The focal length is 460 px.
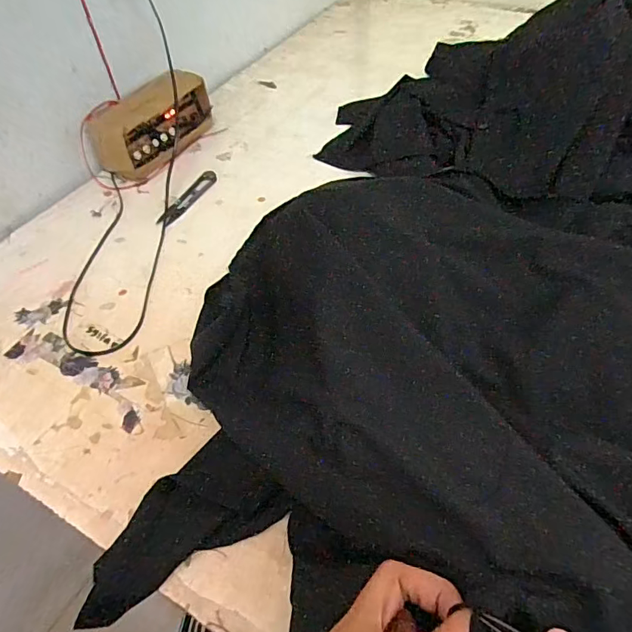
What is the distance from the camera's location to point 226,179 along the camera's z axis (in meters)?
0.647

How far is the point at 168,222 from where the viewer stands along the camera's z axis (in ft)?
1.948

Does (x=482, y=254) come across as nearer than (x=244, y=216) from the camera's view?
Yes

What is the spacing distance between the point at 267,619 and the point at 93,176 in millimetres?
599

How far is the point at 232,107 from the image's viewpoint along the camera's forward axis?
2.528ft

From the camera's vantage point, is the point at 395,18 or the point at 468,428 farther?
the point at 395,18

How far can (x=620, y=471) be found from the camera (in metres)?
0.317

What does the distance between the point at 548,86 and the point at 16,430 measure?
0.728m

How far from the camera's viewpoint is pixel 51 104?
1.933ft

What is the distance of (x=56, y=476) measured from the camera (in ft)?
1.298

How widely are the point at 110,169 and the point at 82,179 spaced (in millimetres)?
44

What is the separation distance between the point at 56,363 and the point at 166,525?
21.4 cm

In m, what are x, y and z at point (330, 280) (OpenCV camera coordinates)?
(0.014, -0.033, 0.434)

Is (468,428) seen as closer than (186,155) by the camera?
Yes

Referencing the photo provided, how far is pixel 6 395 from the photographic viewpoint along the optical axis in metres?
0.444

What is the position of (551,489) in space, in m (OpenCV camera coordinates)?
(0.162, 0.120, 0.318)

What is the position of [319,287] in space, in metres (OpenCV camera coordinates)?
(0.004, -0.027, 0.433)

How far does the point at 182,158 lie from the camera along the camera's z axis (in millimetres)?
684

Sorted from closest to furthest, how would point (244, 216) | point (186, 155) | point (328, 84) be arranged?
1. point (244, 216)
2. point (186, 155)
3. point (328, 84)

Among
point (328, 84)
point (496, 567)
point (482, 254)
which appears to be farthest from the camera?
point (328, 84)

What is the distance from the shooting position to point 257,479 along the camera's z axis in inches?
14.73

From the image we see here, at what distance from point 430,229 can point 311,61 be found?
565mm

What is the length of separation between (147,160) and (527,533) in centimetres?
65.1
